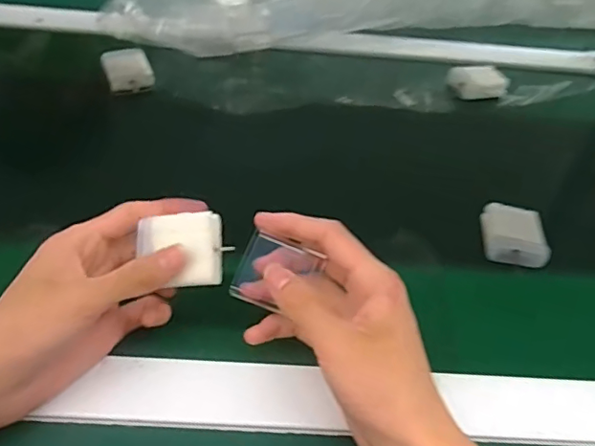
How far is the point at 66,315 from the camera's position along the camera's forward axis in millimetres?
282

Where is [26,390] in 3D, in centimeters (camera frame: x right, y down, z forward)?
(-14.0, 8.6, 28.4)

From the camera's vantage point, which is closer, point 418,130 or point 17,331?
point 17,331

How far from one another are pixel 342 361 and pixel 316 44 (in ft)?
1.43

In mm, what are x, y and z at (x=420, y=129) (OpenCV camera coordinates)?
(225, -171, 1009)

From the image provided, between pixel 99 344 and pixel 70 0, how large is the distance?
2.576 feet

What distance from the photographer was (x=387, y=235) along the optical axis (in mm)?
1152

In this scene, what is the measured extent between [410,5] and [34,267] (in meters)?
0.51

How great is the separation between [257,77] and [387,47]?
6.24 inches

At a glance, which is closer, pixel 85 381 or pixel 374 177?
pixel 85 381

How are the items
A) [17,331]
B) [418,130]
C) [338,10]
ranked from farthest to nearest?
[418,130]
[338,10]
[17,331]

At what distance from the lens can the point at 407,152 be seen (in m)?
1.05

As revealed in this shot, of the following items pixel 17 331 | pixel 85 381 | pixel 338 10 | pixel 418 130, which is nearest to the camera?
pixel 17 331

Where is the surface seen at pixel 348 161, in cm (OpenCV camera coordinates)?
(10.3, -12.5, 111.1)

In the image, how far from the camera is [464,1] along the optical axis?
0.64 m

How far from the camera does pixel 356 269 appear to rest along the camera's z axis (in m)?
0.30

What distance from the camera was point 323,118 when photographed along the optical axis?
108.3 cm

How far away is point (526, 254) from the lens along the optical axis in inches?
16.36

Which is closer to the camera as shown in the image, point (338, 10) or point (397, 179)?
point (338, 10)

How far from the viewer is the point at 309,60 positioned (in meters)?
0.66

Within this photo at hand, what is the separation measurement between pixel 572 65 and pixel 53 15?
0.60m

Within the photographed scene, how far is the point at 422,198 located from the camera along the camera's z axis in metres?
1.09

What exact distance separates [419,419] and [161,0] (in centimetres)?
52.0
